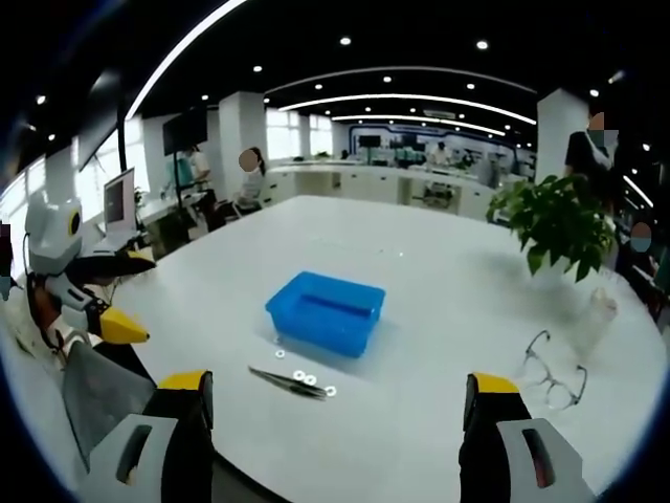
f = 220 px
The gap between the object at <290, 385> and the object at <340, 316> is 6.1 cm.
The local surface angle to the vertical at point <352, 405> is 90 deg.
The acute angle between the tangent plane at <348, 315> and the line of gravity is 86 deg.
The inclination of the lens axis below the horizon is 26 deg.
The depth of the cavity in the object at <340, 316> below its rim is 5.0 cm.
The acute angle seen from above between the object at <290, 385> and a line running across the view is 19 deg.
